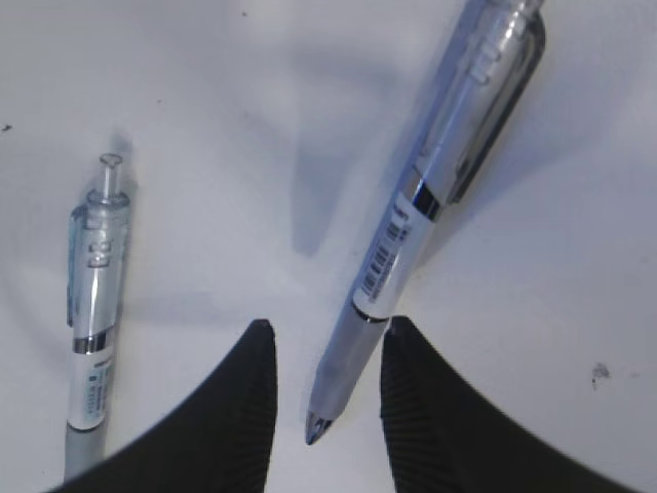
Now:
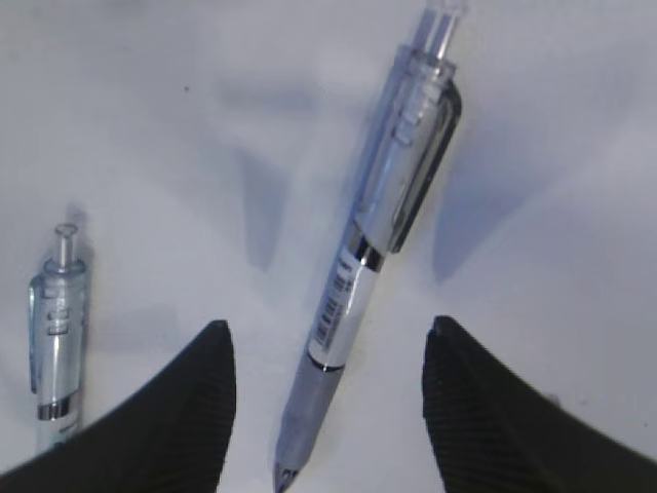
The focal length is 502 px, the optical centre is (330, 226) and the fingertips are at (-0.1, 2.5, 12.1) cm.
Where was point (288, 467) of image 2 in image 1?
[323, 417]
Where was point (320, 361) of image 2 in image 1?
[365, 311]
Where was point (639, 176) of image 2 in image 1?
out of view
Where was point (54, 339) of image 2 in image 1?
[94, 272]
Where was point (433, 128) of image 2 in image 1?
[512, 67]
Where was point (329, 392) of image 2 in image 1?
[371, 343]
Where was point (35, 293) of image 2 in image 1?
[77, 223]
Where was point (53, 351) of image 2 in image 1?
[92, 284]
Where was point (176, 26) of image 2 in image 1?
out of view
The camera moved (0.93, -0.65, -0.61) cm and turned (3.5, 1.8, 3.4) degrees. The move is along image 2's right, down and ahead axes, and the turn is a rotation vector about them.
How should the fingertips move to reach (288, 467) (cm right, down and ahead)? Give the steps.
Same point in image 1: (323, 417)
Lens distortion: small
With the camera's turn undone = (323, 417) rotated by (-3.5, -1.8, -3.4) degrees = (319, 454)
Parallax in x = 319 - 288 = 31 px
Pixels from centre = 319 - 330 = -11 px
Depth = (focal length * move right - pixels from centre * move ahead) / parallax = (502 * 0.93 - (-11) * (-0.61)) / 31 = (466.86 - 6.71) / 31 = 460.15 / 31 = 14.8 cm
Right of the camera = (x - centre x) * depth / focal length = (288 - 330) * 14.8 / 502 = -1.2 cm
Down from the camera = (y - centre y) * depth / focal length = (467 - 226) * 14.8 / 502 = 7.1 cm
From the fingertips = (right, down, depth) - fingertips = (-1.2, 7.1, 14.8) - (-0.1, 2.5, 12.1) = (-1.1, 4.6, 2.7) cm
Between the fingers? no
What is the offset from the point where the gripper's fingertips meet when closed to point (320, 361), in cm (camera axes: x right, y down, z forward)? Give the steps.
Same point in image 1: (365, 311)
Lens distortion: small
With the camera's turn undone = (365, 311) rotated by (-3.5, -1.8, -3.4) degrees = (355, 341)
Parallax in x = 355 - 320 = 35 px
Pixels from centre = 355 - 330 = 25 px
Depth = (focal length * move right - pixels from centre * move ahead) / parallax = (502 * 0.93 - 25 * (-0.61)) / 35 = (466.86 - (-15.25)) / 35 = 482.11 / 35 = 13.8 cm
Right of the camera = (x - centre x) * depth / focal length = (320 - 330) * 13.8 / 502 = -0.3 cm
Down from the camera = (y - centre y) * depth / focal length = (361 - 226) * 13.8 / 502 = 3.7 cm
From the fingertips = (right, down, depth) - fingertips = (-0.3, 3.7, 13.8) - (-0.1, 2.5, 12.1) = (-0.2, 1.2, 1.7) cm
Between the fingers? maybe
